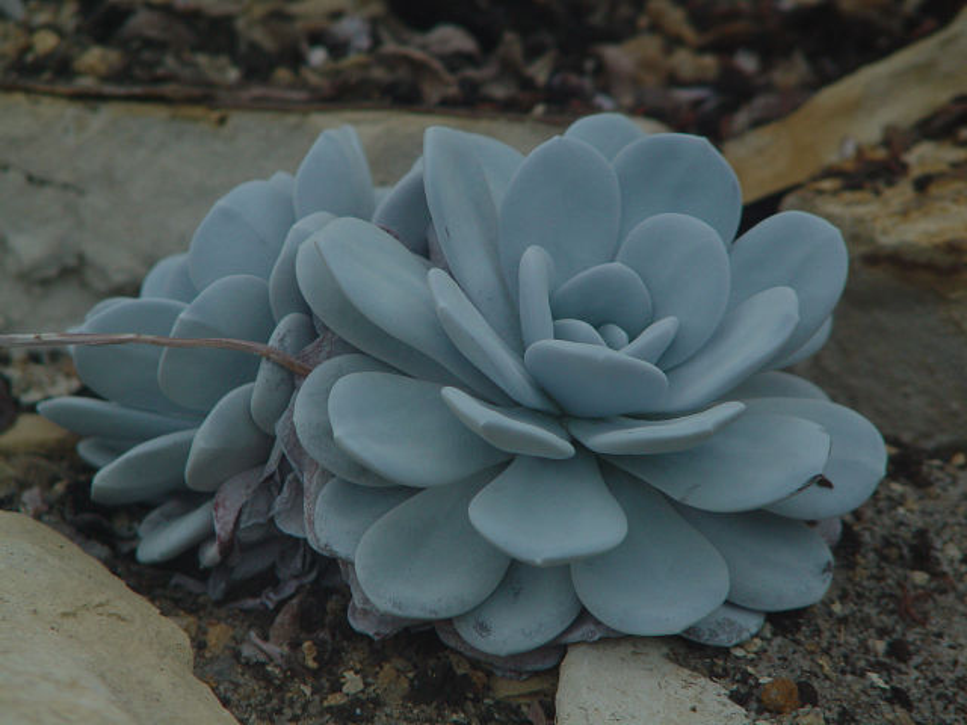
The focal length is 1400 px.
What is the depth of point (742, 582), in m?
0.35
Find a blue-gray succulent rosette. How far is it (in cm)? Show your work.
Pixel: (517, 387)
Opposite edges: (88, 327), (880, 441)
Apparent size = √((880 − 88)² + (441 − 327)²) = 800 px
True size ≈ 19.9 cm
Depth = focal length × true size / apparent size = 1400 × 19.9 / 800 = 34.8 cm
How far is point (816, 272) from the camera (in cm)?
35.8
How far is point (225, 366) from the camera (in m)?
0.37
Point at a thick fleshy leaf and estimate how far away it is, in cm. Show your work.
Pixel: (739, 464)
Opposite edges: (612, 462), (828, 447)
Apparent size = √((828 − 612)² + (462 − 447)²) = 217 px
True size ≈ 5.2 cm
Depth = focal length × true size / apparent size = 1400 × 5.2 / 217 = 33.5 cm
